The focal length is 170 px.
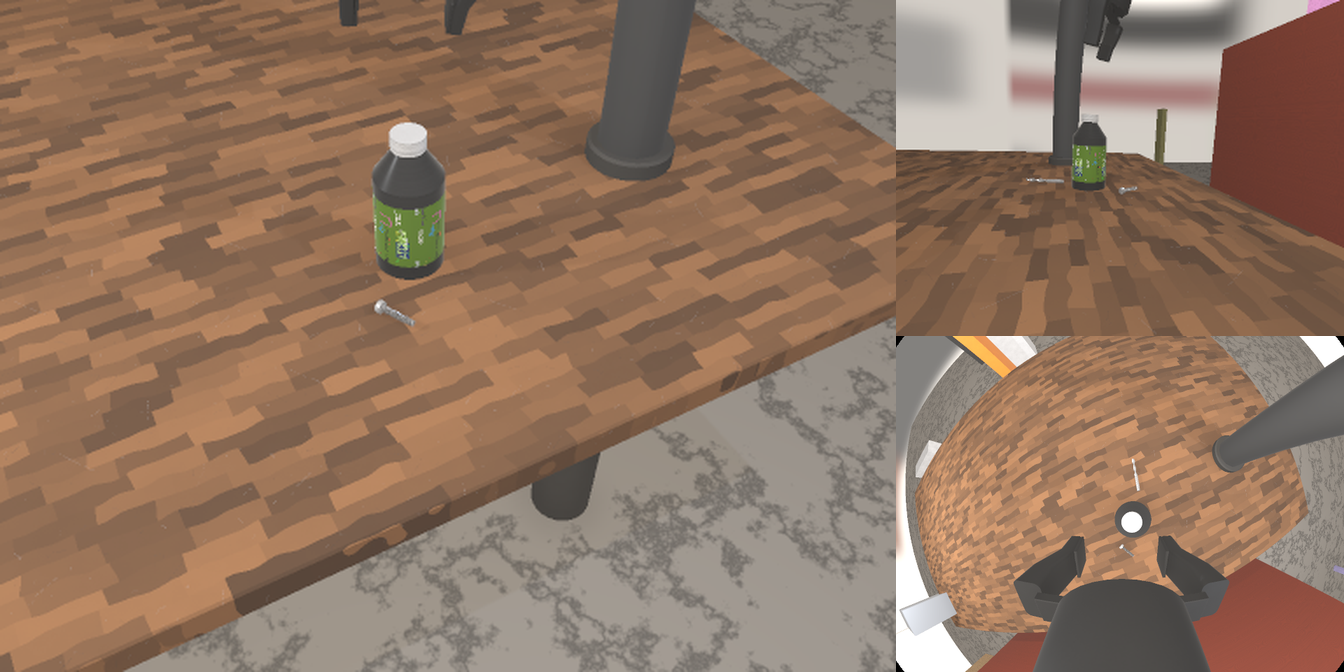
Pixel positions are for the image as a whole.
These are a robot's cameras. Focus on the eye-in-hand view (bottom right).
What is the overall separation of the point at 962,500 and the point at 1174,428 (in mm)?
739

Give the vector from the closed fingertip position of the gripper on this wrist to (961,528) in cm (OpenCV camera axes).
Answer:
(-60.9, 5.7, 30.6)

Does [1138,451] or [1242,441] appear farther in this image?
[1138,451]

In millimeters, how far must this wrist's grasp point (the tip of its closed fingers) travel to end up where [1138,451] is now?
283

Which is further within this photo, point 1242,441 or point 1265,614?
point 1265,614

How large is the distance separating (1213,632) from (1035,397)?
1052mm

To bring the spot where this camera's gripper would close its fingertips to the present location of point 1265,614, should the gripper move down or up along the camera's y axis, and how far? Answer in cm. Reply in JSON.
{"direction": "down", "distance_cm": 38.6}

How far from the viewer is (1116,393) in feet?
1.236

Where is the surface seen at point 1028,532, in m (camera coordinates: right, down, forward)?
(-0.243, 0.076, 0.405)

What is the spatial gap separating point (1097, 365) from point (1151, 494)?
0.410 meters

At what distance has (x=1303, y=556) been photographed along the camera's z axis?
830 mm

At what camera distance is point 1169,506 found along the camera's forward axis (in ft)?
1.195

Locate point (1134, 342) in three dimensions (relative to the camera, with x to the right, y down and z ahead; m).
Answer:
(0.046, -0.517, 0.370)

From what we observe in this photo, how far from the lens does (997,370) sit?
752mm

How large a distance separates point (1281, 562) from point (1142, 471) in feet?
4.760

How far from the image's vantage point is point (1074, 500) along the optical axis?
38.9cm

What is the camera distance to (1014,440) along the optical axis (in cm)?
41.2

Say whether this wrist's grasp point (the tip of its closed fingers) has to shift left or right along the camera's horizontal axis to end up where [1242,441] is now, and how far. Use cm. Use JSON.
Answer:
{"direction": "right", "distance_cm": 21.4}

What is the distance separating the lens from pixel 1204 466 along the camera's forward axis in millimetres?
354

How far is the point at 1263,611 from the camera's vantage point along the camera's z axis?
401 millimetres

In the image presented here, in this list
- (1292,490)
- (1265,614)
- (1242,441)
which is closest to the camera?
(1242,441)

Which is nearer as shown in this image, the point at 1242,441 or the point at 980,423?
the point at 1242,441

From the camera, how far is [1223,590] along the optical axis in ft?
0.241

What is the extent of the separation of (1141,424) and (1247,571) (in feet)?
3.030

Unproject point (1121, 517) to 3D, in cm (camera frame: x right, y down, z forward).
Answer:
(0.3, 2.0, 26.5)

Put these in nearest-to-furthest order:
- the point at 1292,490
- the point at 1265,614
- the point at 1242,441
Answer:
the point at 1242,441 → the point at 1292,490 → the point at 1265,614

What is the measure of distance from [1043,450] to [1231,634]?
879mm
